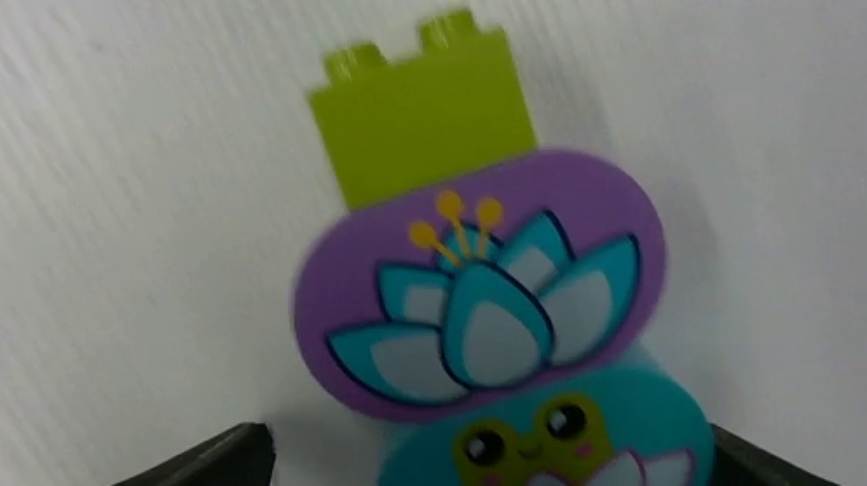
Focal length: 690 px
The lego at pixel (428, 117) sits 0.071 meters from the gripper's fingertips.
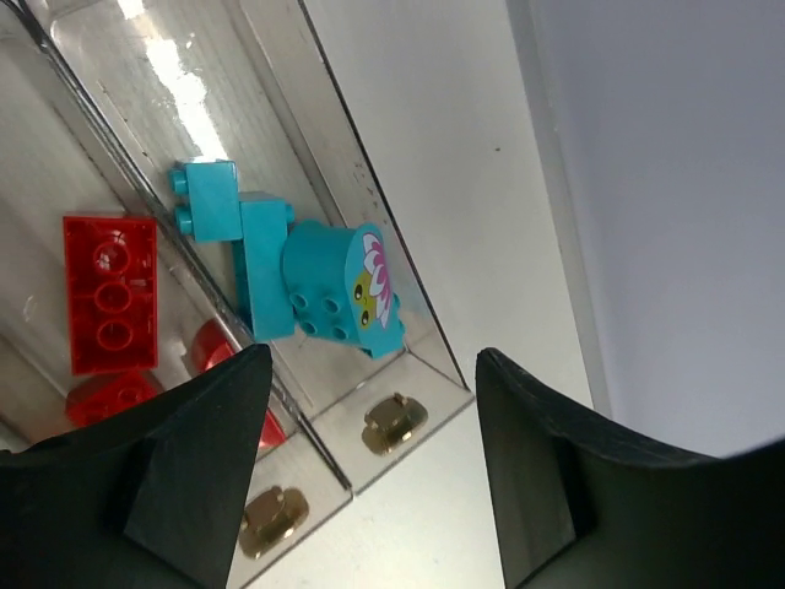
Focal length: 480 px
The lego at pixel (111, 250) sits 0.115 meters from the gripper's fingertips.
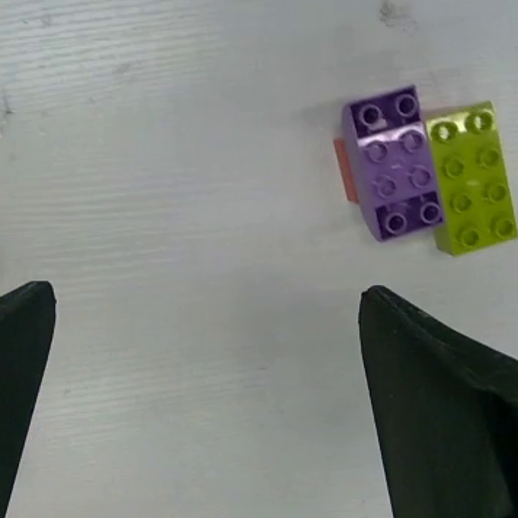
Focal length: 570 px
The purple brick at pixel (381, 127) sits 0.134 meters from the gripper's fingertips.
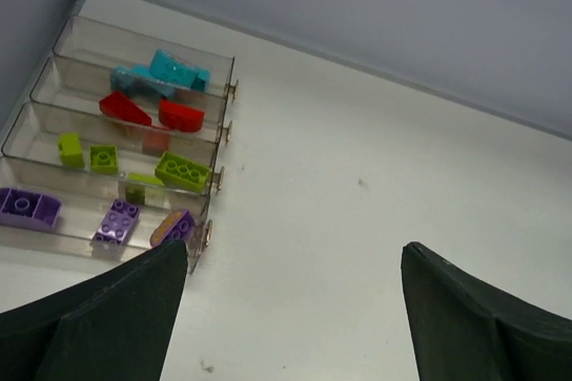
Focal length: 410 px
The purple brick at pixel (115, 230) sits 0.389 meters from the gripper's fingertips.
